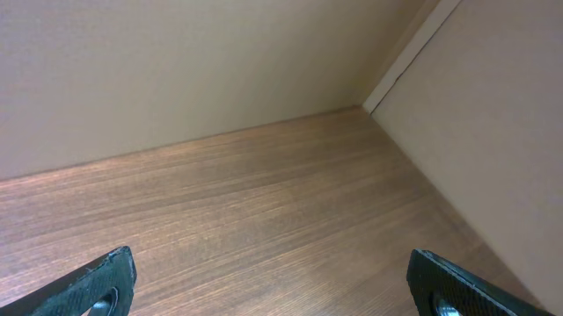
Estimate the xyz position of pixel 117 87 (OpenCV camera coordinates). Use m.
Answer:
(-0.202, -0.087, 0.354)

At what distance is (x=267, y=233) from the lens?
443 mm

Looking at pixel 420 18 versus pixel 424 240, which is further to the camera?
pixel 420 18

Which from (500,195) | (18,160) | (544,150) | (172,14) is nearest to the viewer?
(172,14)

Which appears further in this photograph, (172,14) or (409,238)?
(409,238)

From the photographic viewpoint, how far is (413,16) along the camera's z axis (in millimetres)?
542

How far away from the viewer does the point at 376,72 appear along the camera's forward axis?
2.093 ft

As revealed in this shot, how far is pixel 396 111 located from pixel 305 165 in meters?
0.29

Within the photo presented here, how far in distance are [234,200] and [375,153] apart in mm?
339

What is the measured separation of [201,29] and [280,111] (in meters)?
0.26

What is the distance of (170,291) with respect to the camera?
1.171 feet

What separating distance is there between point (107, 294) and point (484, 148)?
635 mm

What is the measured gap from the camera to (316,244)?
1.483 ft

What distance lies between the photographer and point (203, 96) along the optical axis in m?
0.44

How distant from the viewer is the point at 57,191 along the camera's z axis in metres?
0.40

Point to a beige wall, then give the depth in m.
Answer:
[177, 70], 0.379 m

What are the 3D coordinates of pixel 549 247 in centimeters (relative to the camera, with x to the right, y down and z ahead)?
(46.4, 15.7, 48.6)

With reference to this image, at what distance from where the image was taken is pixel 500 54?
1.609 feet
